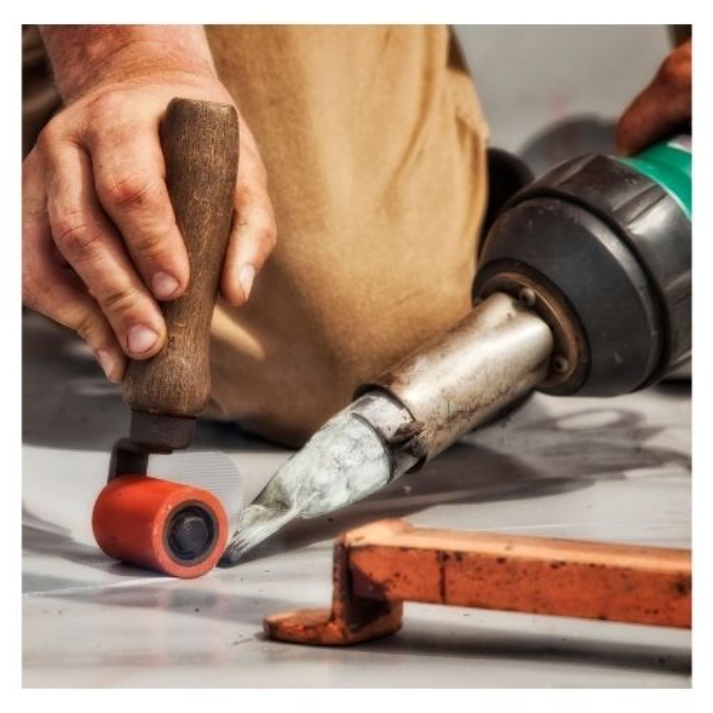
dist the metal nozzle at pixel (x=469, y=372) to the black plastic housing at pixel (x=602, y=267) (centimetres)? ~6.5 centimeters
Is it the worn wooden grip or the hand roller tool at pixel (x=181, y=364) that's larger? the hand roller tool
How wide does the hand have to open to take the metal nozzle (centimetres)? ~3.8 centimeters
